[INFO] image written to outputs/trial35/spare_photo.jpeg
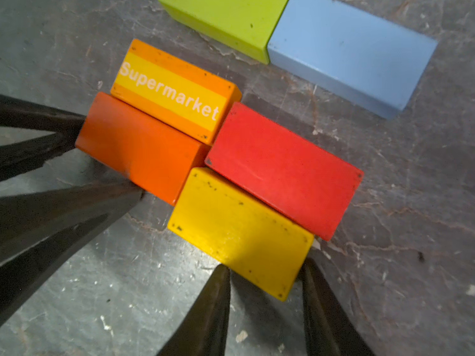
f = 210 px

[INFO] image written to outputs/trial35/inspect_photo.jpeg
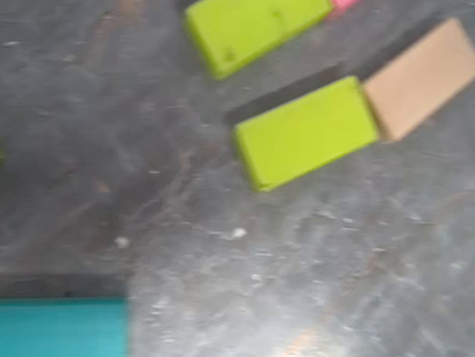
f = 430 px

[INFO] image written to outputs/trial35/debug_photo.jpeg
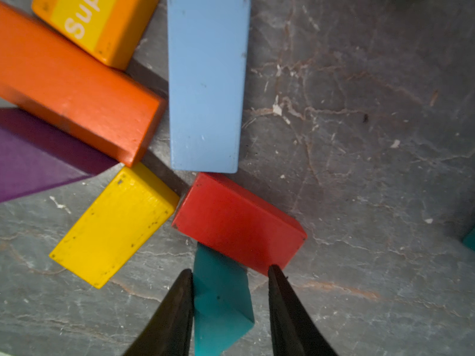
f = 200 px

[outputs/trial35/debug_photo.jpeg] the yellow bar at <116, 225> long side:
0.061 meters
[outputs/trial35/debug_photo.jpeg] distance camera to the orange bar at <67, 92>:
0.073 meters
